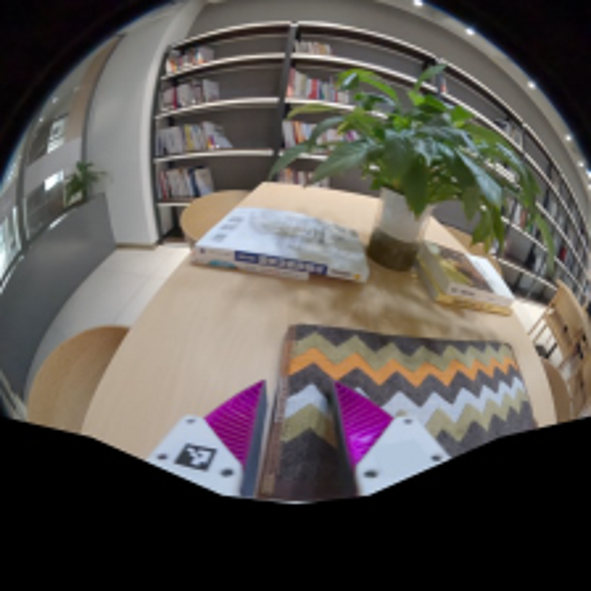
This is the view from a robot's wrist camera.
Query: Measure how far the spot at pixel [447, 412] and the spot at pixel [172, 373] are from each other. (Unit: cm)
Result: 27.3 cm
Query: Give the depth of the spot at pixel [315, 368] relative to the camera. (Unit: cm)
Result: 20.4 cm
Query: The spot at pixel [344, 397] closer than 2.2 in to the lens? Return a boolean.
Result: false
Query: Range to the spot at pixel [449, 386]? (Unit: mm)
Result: 189 mm
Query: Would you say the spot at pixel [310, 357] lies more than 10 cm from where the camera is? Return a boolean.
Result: true
